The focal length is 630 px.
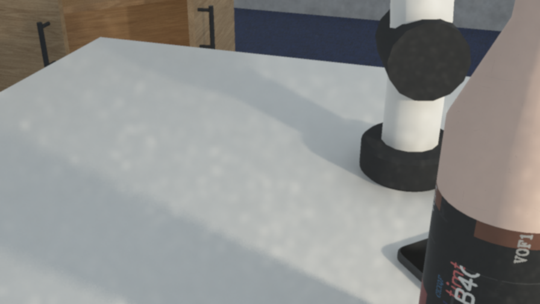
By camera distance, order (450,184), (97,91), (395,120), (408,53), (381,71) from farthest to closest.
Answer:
(381,71), (97,91), (395,120), (408,53), (450,184)

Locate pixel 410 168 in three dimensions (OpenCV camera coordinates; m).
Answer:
(0.131, 0.015, 0.585)

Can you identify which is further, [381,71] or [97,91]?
[381,71]

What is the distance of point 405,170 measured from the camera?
1.926 ft

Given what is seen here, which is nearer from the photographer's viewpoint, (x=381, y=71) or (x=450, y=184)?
(x=450, y=184)

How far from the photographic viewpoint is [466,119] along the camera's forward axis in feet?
0.946

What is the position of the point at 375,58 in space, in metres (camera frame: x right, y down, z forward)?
(0.481, -0.426, 2.855)

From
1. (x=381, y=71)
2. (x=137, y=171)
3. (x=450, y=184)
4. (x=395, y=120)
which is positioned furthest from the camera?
(x=381, y=71)

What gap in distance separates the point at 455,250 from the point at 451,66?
27.4 centimetres

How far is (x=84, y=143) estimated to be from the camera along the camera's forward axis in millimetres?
691

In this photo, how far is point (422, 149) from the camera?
598 millimetres

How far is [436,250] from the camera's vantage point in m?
0.325

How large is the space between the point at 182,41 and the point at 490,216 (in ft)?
5.476

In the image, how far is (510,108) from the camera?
0.272 meters

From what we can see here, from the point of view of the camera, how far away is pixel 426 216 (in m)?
0.564

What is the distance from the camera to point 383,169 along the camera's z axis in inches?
23.54

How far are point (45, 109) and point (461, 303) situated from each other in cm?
60.1

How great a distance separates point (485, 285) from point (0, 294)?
1.157 ft

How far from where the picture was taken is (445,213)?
12.26 inches

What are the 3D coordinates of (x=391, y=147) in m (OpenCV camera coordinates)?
(0.117, -0.004, 0.607)

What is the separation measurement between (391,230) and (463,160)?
0.864 ft

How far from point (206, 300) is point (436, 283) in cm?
19.6
